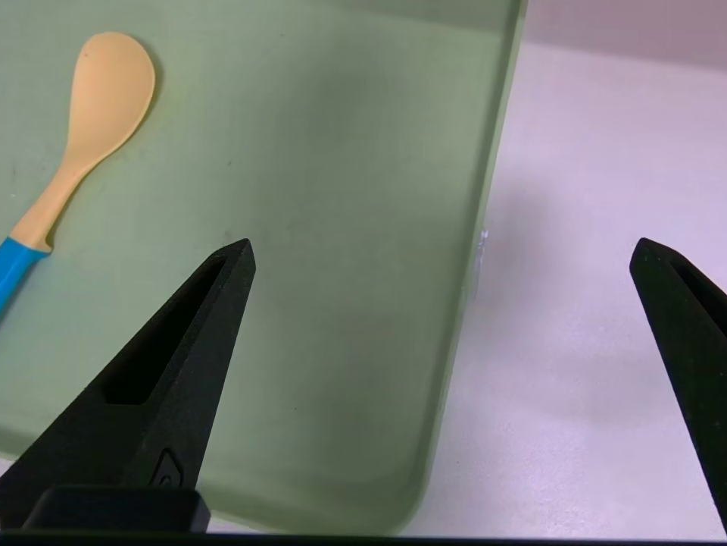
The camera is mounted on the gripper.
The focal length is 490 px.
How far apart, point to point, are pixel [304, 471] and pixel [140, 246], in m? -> About 0.126m.
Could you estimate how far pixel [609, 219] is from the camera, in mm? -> I'd estimate 201mm.
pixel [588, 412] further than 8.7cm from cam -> Yes
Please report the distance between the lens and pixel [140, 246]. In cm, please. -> It's about 23.3cm away.
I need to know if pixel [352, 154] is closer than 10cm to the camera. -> No
